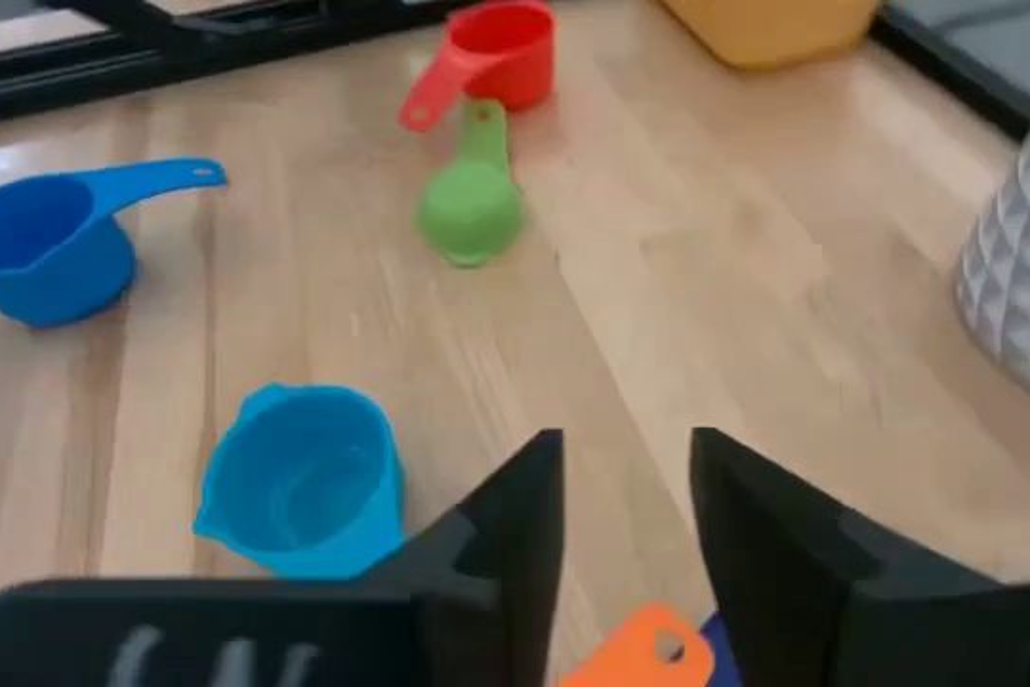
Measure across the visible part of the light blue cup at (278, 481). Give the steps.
Actual span ≈ 7.5 cm
Edges: (203, 481), (401, 481)
Span in pixels = 401 - 203 = 198 px
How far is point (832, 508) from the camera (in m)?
0.07
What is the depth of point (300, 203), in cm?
38.7
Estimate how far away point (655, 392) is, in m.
0.29
